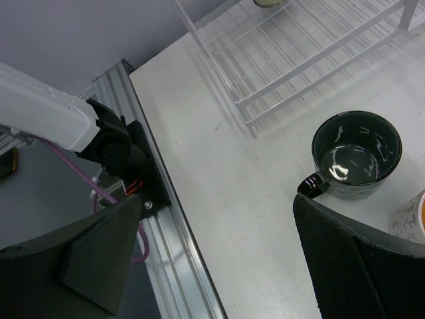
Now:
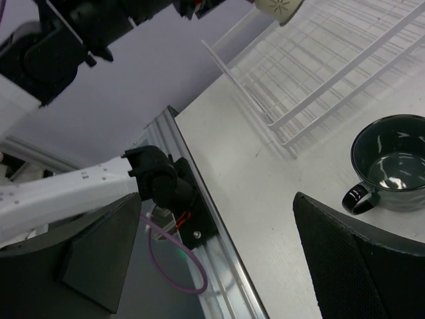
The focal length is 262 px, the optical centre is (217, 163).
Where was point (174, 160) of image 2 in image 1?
[127, 123]
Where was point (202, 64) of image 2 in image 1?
[166, 17]
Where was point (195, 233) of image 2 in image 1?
[146, 203]
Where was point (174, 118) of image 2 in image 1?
[129, 75]
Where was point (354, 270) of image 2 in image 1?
on the gripper
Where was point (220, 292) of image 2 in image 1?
[168, 262]
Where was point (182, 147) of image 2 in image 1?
[137, 110]
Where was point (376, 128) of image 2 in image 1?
[341, 119]
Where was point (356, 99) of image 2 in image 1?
[320, 85]
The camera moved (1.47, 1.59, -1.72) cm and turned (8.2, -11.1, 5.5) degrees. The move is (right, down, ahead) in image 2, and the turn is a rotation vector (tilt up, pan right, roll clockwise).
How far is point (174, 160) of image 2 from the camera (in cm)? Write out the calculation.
Match in image 1: (127, 123)
Lens distortion: small
Without the rotation = (127, 123) rotated by (-8.2, 11.1, -5.5) degrees = (180, 168)
Shift in y = 168 - 160 = 8 px, too small to triangulate
Depth ≈ 59.5 cm
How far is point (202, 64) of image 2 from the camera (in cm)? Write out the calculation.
Match in image 1: (166, 17)
Lens distortion: small
Without the rotation = (166, 17) rotated by (-8.2, 11.1, -5.5) degrees = (208, 68)
Shift in x = 208 - 202 = 6 px, too small to triangulate
Depth ≈ 65.3 cm
